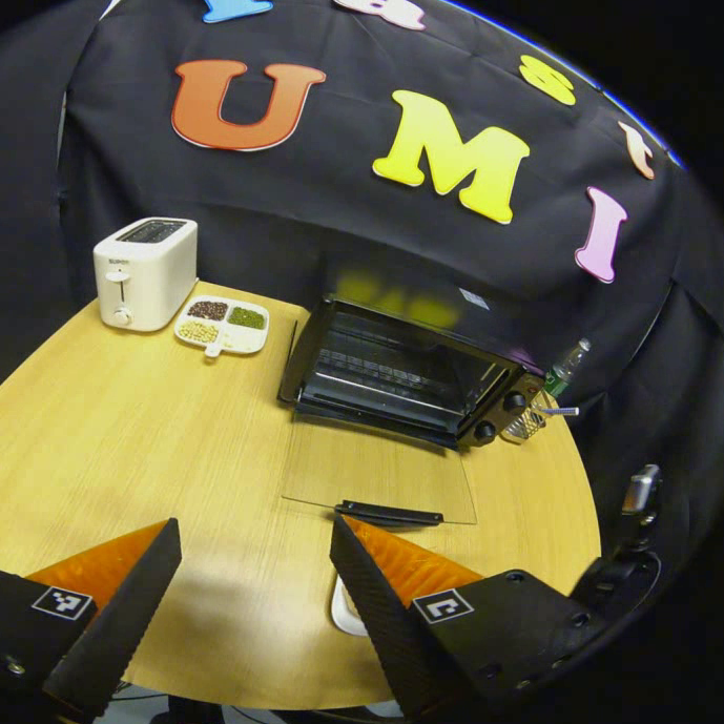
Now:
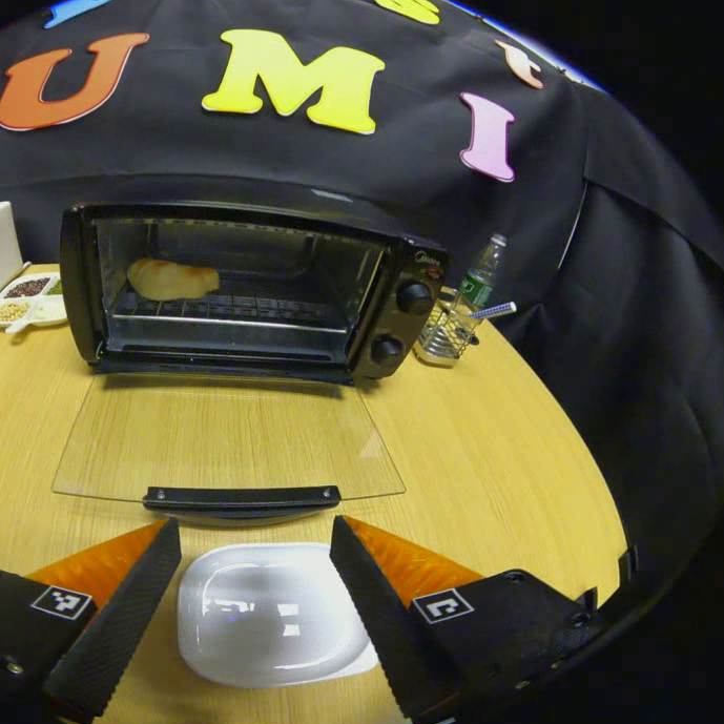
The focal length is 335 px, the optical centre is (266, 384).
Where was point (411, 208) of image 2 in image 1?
[522, 296]
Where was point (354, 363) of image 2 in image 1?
[461, 435]
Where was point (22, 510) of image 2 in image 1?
[230, 502]
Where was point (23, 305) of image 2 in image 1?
[210, 328]
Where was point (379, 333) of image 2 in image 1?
[484, 420]
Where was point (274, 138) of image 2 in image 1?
[428, 213]
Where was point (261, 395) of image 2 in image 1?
[397, 445]
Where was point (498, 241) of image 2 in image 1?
[584, 345]
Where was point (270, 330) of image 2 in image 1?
[413, 404]
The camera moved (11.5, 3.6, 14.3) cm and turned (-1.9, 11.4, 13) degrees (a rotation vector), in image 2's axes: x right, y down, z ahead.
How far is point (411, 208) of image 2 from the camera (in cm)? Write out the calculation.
Same point in image 1: (522, 296)
Lens distortion: too large to triangulate
Depth ≈ 57.9 cm
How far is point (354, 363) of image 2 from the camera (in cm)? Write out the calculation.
Same point in image 1: (461, 435)
Lens distortion: too large to triangulate
Depth ≈ 33.4 cm
